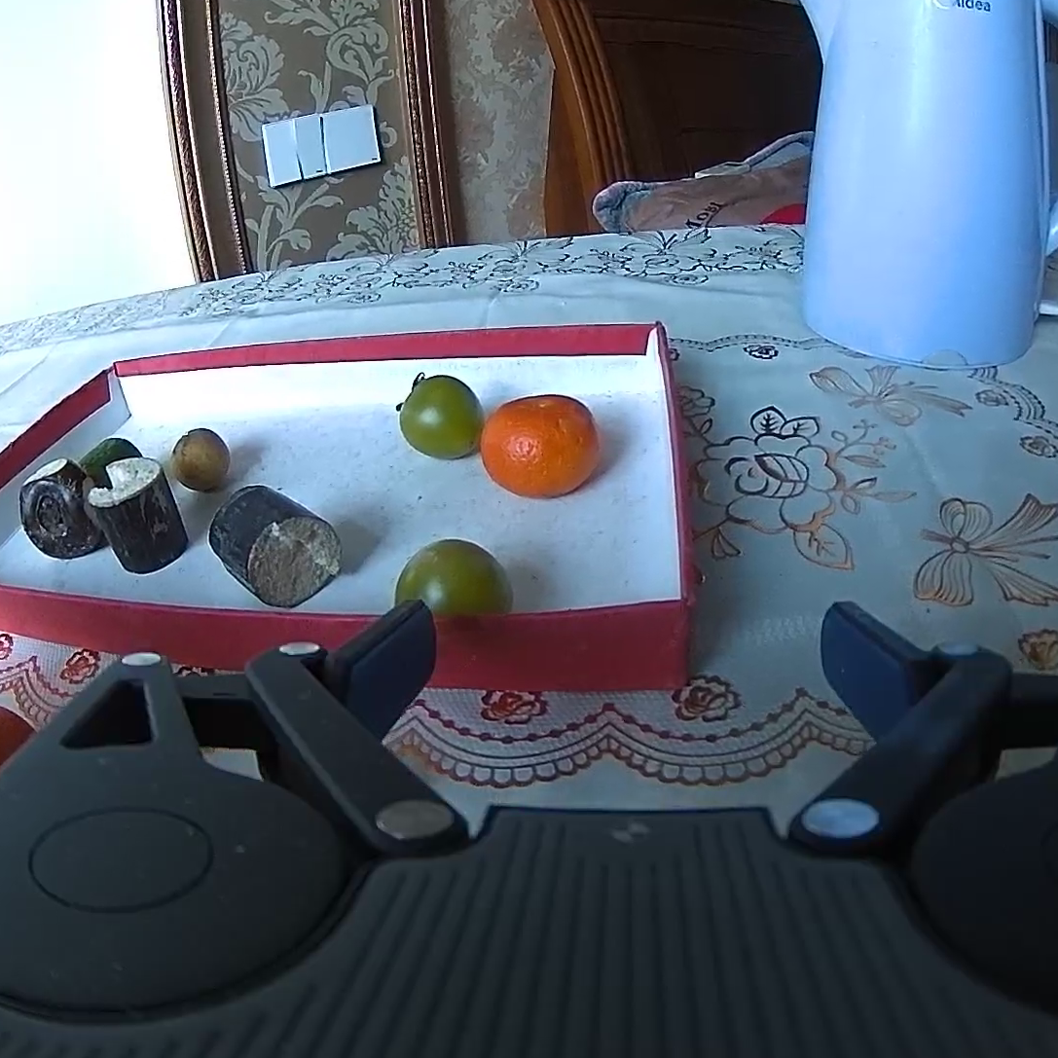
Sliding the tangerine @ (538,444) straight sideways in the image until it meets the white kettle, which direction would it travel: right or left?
right
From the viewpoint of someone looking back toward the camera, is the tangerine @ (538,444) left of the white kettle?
no
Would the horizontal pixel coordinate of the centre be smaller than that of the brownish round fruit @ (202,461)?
no
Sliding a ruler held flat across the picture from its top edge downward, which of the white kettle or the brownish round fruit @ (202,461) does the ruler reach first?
the white kettle
